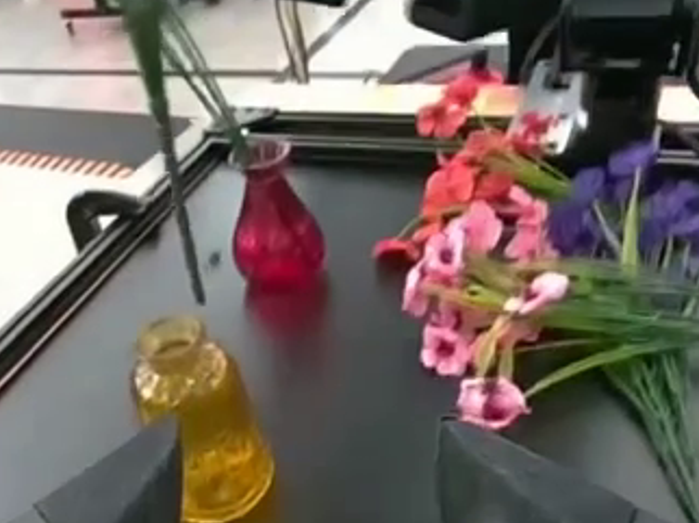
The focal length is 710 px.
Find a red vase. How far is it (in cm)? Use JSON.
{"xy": [276, 233], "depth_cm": 49.7}
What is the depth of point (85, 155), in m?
2.850
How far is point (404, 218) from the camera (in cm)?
56.3
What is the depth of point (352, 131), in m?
0.681
